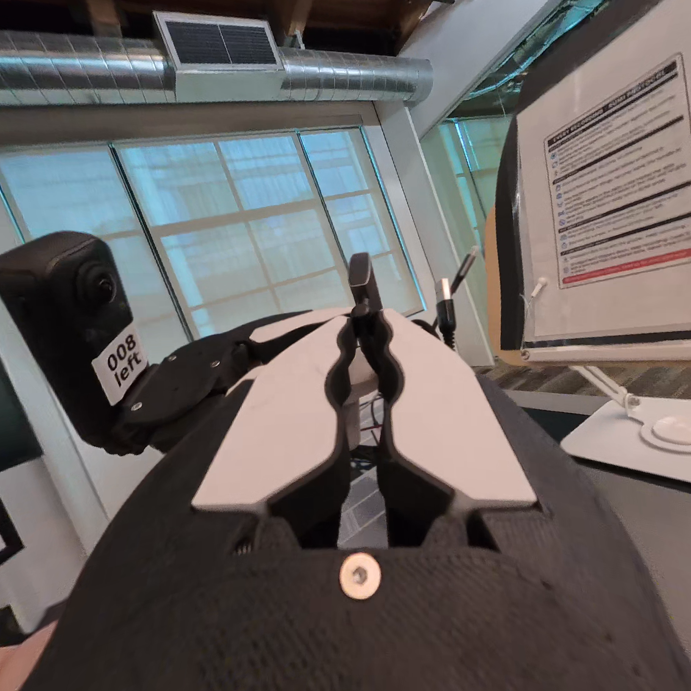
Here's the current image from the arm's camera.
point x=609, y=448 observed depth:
0.39 metres
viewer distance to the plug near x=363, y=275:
0.14 metres
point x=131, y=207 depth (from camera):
2.70 metres
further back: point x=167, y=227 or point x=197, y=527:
point x=167, y=227
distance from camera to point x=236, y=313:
2.96 metres
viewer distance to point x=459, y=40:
2.64 metres
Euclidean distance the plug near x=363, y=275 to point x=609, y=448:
0.43 metres
